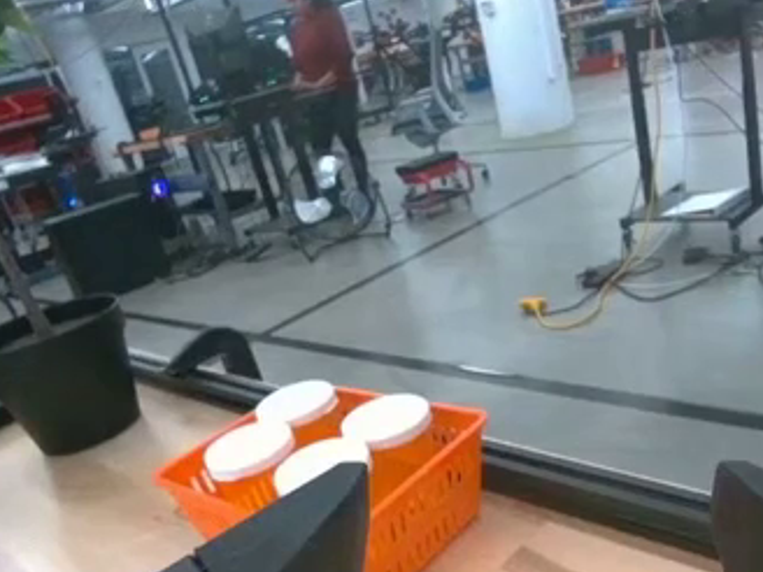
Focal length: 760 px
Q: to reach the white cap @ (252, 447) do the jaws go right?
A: no
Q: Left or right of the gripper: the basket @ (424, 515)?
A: left
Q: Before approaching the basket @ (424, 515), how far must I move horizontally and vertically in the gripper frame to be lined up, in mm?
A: left: 32 / down: 136
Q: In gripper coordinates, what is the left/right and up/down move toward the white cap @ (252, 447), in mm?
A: left: 121 / down: 119
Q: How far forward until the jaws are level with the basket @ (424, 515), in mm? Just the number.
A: 211
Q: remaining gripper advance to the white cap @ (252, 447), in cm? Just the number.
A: 24.6
